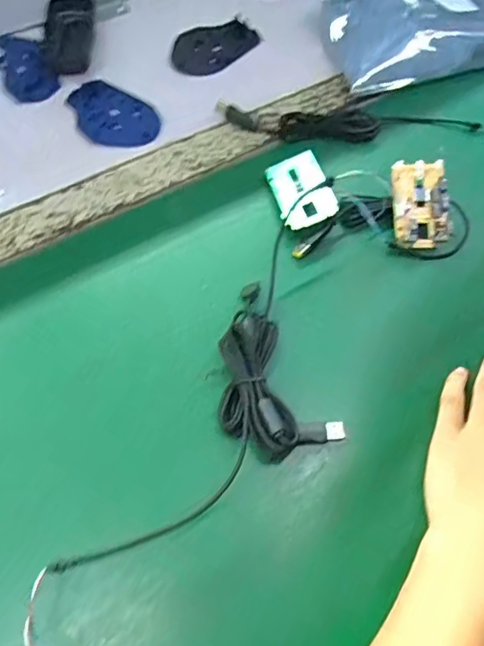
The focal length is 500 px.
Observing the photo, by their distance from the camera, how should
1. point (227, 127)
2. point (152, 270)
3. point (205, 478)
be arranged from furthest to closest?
point (227, 127) > point (205, 478) > point (152, 270)

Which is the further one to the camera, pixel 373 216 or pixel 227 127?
pixel 227 127

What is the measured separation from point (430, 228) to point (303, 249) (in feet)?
0.372

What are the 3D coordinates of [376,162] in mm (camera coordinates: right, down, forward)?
(139, -165, 512)

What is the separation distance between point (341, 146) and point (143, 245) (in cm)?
23.5

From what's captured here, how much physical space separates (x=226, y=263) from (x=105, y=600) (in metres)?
0.266

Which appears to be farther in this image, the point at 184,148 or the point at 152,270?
the point at 184,148

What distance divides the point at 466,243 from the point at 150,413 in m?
0.323

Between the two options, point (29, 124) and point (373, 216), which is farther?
point (29, 124)

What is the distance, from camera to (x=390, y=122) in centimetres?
50.7

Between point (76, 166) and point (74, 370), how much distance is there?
205mm

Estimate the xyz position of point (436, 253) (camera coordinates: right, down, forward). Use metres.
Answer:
(0.172, -0.062, 0.440)

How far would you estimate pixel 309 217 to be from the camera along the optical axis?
445mm

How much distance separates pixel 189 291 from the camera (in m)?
0.423

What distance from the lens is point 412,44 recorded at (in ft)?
1.768

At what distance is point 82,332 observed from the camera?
1.419 feet

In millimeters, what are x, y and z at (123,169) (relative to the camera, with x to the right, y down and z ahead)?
(-115, -148, 481)

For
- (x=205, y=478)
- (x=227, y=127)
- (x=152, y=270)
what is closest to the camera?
(x=152, y=270)

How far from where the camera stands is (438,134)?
51.7cm

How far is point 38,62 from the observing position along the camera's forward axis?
0.578 m

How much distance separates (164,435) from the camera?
0.464 meters

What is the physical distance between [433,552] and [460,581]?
2.1 centimetres

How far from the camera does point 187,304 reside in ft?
1.400
